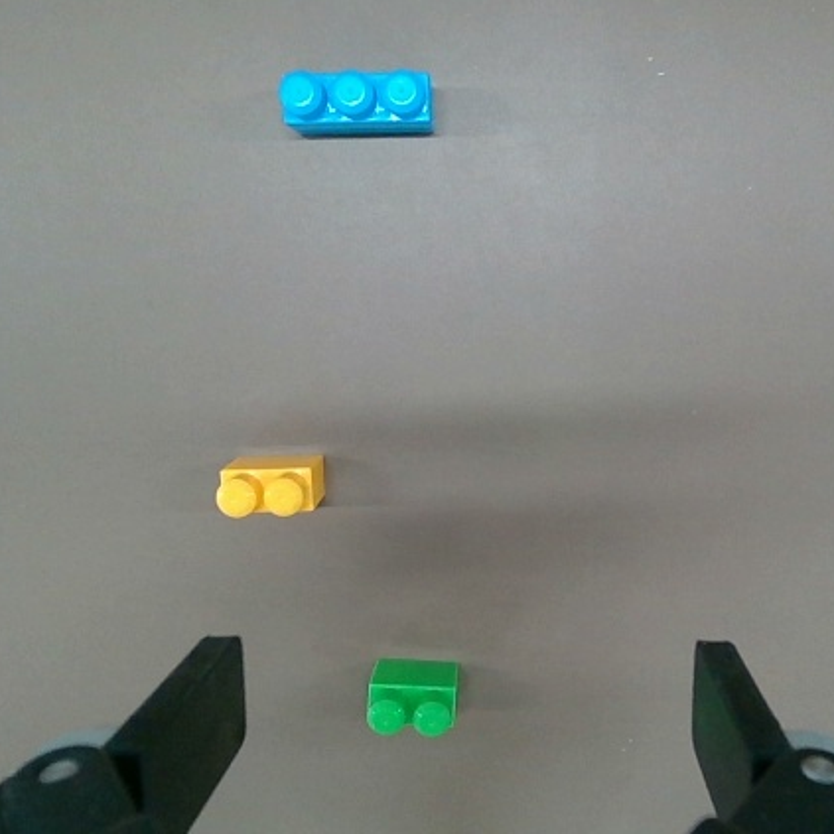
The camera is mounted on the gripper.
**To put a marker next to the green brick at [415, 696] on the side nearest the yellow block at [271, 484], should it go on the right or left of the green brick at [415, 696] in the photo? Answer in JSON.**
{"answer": "left"}

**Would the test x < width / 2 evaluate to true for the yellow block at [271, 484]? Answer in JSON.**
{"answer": "yes"}

